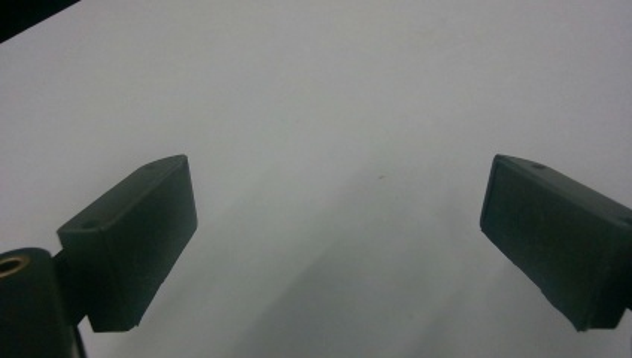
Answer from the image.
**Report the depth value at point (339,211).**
0.140m

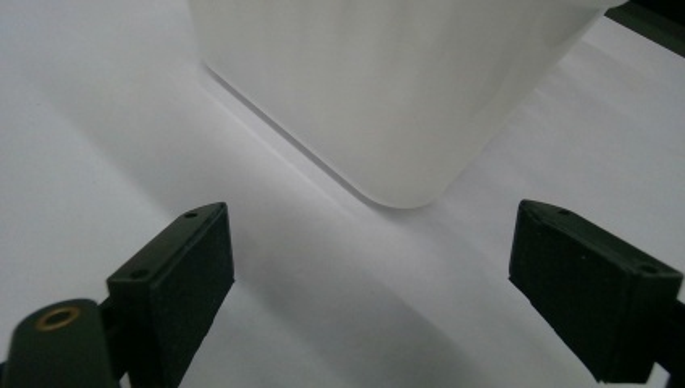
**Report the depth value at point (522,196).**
0.172m

